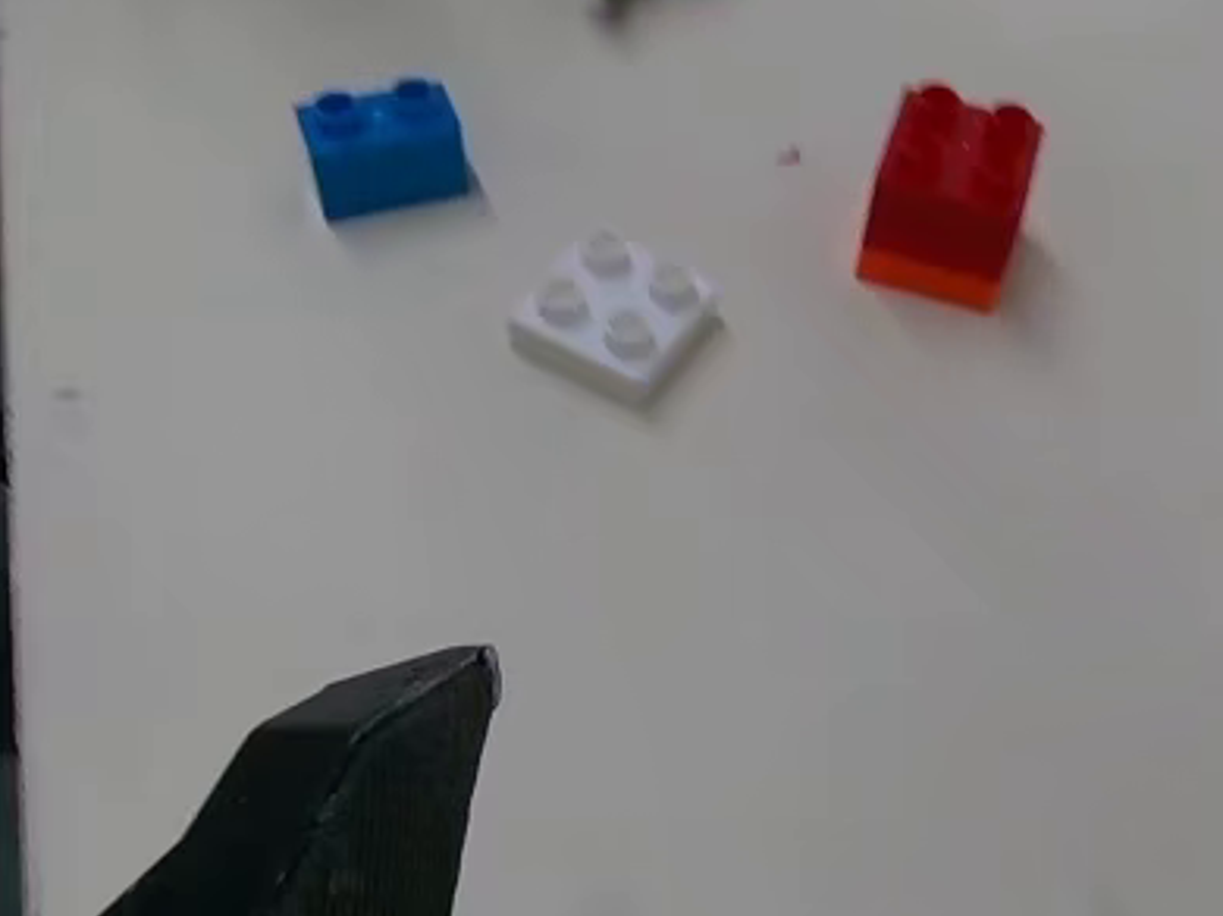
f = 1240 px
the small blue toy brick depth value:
25.8 cm
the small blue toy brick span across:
3.1 cm
